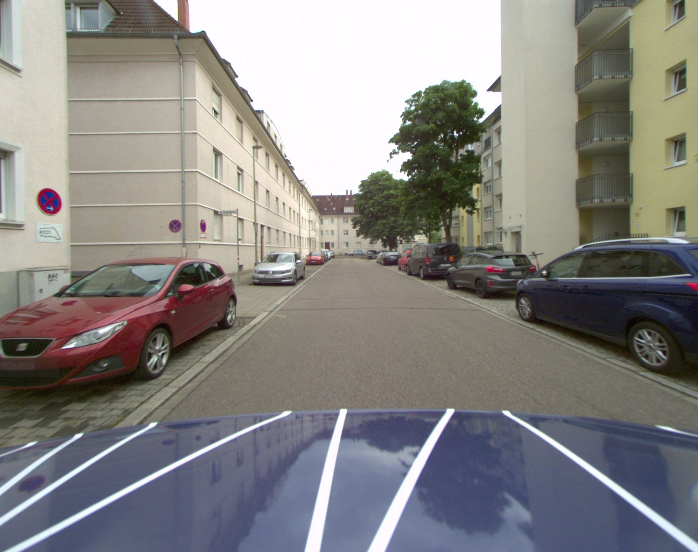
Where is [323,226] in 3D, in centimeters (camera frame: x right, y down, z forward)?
(-661, -1253, 7843)

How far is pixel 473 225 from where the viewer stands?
39826 millimetres

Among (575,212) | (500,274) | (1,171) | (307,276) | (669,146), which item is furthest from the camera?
(307,276)

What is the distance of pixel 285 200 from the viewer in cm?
3274

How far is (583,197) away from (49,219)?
21.9 m

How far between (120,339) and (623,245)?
21.3 m

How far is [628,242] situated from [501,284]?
869 centimetres

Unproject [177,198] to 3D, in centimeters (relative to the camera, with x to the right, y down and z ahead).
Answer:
(-718, -323, 1289)

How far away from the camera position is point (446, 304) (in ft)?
33.2

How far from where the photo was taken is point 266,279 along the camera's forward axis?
13.1 metres

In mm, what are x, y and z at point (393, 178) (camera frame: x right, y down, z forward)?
(8411, -18828, 59990)

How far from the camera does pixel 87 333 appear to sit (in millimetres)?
3310

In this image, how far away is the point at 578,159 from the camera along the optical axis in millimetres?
15082

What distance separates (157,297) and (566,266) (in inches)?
262

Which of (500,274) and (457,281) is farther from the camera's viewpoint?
(457,281)

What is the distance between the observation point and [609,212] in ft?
52.9

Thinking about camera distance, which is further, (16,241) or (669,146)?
(669,146)

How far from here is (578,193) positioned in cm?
1523

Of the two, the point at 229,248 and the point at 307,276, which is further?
the point at 307,276

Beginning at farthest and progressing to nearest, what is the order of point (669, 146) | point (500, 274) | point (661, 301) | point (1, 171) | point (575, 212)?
point (575, 212) → point (669, 146) → point (500, 274) → point (1, 171) → point (661, 301)

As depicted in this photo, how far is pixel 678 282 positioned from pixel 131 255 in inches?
629

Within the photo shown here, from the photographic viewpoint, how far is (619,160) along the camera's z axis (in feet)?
52.9

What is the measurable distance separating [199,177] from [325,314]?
9147mm
